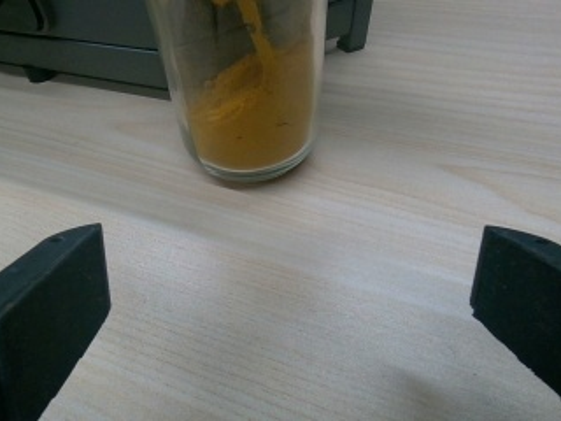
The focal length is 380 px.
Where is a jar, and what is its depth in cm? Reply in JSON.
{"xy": [239, 46], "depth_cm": 11.8}
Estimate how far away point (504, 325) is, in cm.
8.0
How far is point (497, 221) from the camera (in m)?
0.141
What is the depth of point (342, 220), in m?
0.146
